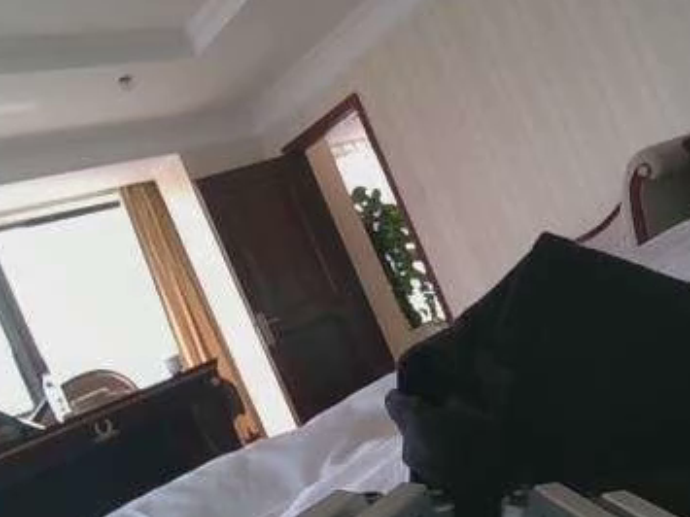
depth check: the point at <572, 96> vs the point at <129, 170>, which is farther The point at <129, 170>.
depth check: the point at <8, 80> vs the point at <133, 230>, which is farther The point at <133, 230>.
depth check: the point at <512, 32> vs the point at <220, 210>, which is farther The point at <220, 210>.
